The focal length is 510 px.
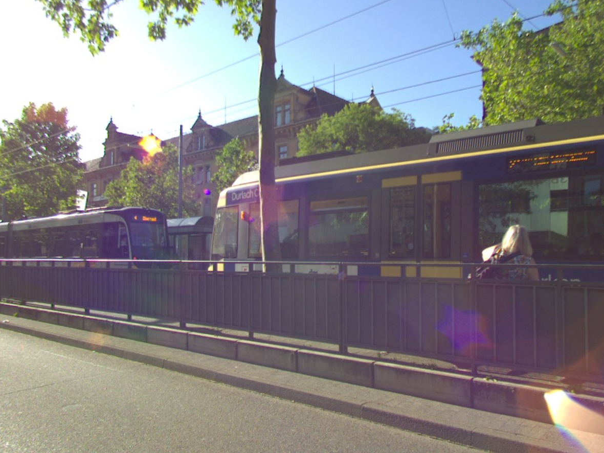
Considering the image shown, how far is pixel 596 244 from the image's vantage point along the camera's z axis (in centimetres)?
712

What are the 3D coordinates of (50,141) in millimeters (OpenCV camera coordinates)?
(-18213, -5964, 36992)

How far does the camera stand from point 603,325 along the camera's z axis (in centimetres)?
379

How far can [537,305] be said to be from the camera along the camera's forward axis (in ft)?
13.4

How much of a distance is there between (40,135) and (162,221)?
21018mm

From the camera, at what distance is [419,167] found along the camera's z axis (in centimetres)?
896

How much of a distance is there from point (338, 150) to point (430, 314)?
20.9ft

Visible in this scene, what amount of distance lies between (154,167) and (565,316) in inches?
1751

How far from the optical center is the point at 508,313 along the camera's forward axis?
13.9 feet

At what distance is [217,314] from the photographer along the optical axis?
21.8 ft

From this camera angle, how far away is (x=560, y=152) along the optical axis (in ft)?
24.7

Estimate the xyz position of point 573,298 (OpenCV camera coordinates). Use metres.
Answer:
(2.09, 0.54, 3.94)

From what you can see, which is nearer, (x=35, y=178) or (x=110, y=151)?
(x=35, y=178)

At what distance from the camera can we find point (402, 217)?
32.8 ft

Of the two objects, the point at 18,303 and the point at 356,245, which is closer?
the point at 356,245

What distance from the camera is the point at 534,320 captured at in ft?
13.5

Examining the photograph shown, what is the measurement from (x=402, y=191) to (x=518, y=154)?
2.59m

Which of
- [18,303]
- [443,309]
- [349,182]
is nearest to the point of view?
[443,309]

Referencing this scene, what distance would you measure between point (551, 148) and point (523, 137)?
0.54 metres

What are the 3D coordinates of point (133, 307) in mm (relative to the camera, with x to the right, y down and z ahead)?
(-2656, 1243, 7962)

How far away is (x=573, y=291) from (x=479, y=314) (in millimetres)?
752

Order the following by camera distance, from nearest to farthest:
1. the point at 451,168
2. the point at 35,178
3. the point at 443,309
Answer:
1. the point at 443,309
2. the point at 451,168
3. the point at 35,178
